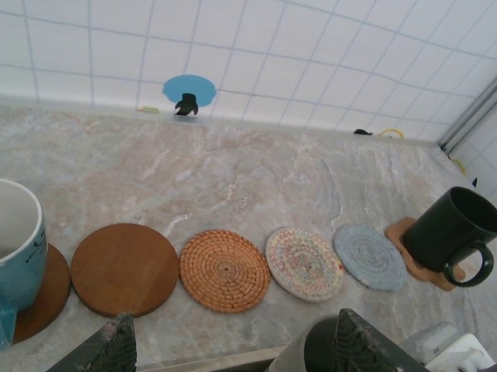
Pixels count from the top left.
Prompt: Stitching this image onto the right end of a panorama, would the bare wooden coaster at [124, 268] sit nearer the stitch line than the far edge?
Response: Yes

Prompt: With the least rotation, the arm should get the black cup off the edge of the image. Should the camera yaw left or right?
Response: Left

